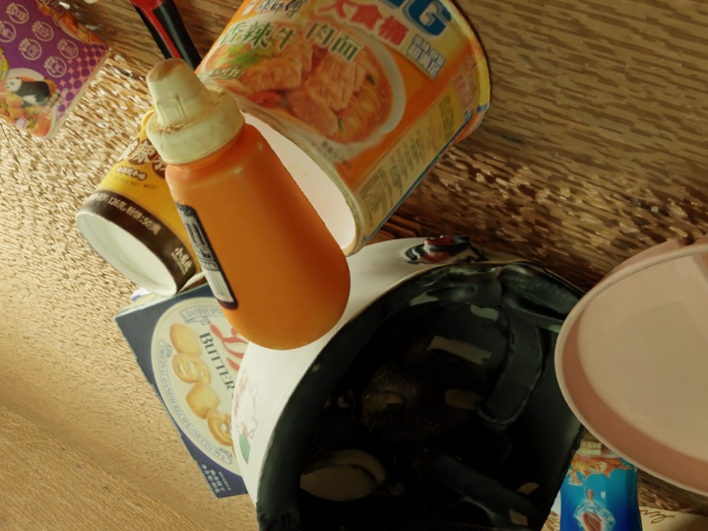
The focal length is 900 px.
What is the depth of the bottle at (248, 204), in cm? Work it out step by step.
Endpoints: (149, 73), (320, 338)
Actual size ~ 14.6 cm
Apparent size = sqrt((320 - 149)**2 + (338 - 73)**2) = 315 px
Depth = focal length * actual size / apparent size = 900 * 14.6 / 315 = 41.7 cm
